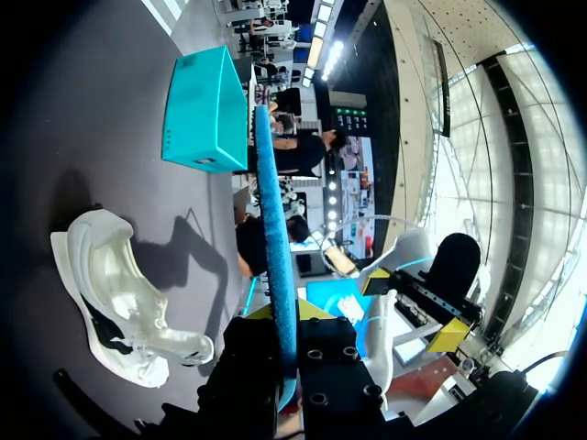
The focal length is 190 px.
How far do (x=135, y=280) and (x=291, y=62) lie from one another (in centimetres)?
687.0

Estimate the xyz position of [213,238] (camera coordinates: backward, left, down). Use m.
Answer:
(-0.689, 0.294, 0.053)

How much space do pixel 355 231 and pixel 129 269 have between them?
22.187 feet

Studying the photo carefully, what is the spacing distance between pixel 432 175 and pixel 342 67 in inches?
183.23

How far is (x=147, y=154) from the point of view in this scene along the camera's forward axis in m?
0.290

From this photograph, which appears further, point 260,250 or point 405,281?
point 260,250

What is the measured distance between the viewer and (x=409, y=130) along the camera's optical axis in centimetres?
441.3

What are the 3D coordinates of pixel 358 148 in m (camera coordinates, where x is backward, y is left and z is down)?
(-6.053, -2.298, -2.643)

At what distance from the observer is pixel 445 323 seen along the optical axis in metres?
0.150

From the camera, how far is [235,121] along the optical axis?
26.59 inches

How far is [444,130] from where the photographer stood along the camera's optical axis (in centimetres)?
378.4

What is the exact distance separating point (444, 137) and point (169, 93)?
624.2 cm

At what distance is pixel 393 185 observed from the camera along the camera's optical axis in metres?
5.334

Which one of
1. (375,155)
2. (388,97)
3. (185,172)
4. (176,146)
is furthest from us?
(375,155)

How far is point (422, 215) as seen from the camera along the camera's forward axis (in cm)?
504.3

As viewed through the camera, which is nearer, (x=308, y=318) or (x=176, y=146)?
(x=308, y=318)

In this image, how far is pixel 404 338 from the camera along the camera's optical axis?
1.673 m
